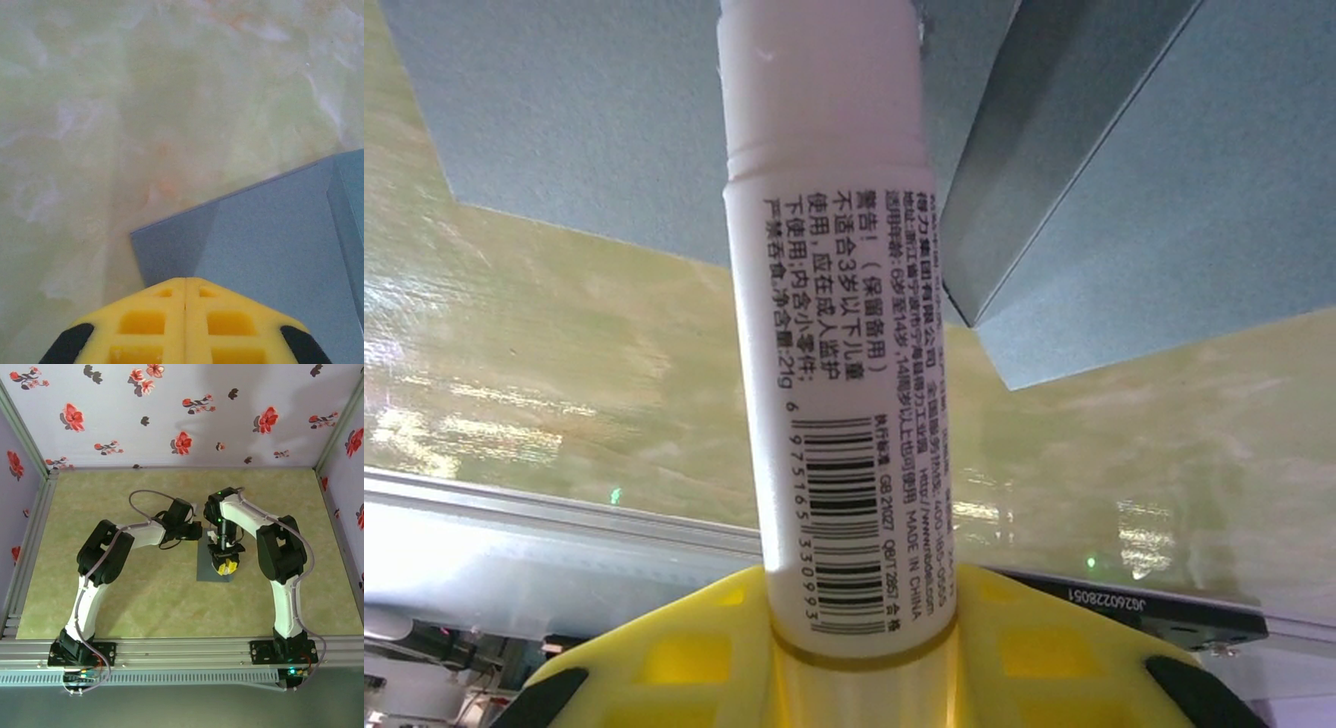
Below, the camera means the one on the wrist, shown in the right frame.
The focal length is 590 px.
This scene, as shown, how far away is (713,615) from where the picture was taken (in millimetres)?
75

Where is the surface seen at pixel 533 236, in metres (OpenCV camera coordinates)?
(-0.070, -0.028, 0.127)

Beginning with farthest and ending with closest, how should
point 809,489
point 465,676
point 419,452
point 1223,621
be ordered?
point 465,676
point 1223,621
point 419,452
point 809,489

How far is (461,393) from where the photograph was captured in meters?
0.194

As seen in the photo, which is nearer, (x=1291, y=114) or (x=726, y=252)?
(x=1291, y=114)

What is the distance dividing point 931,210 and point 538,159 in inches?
3.20

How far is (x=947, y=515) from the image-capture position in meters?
0.077

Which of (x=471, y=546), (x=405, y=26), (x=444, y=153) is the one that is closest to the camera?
(x=405, y=26)

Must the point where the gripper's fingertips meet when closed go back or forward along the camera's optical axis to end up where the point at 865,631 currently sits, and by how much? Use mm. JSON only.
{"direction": "back", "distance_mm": 22}

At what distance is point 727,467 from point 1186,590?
24.1 cm

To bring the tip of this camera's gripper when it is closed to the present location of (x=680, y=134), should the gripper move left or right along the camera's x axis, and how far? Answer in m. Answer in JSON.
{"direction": "left", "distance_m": 0.032}

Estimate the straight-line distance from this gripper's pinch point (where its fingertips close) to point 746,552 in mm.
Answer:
238

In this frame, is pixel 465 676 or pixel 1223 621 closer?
pixel 1223 621

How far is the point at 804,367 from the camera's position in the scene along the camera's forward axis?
2.63 inches

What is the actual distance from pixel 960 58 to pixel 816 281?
4.5cm

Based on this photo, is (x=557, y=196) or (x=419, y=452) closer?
(x=557, y=196)

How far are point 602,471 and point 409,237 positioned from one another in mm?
129

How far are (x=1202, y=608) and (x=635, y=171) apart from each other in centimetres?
35.7

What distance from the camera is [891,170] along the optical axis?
0.214ft

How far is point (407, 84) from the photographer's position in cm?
9.9

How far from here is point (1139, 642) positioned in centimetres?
6.6

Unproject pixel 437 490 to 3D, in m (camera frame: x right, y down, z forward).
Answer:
(-0.200, 0.060, 0.281)

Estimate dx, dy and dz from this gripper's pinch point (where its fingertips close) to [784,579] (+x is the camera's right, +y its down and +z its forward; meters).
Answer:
(-0.010, -0.010, -0.019)

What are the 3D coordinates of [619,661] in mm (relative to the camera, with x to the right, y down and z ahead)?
(-26, 33, 66)

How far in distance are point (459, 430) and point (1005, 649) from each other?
0.224m

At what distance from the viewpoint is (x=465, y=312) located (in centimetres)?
15.4

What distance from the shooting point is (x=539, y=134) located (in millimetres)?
105
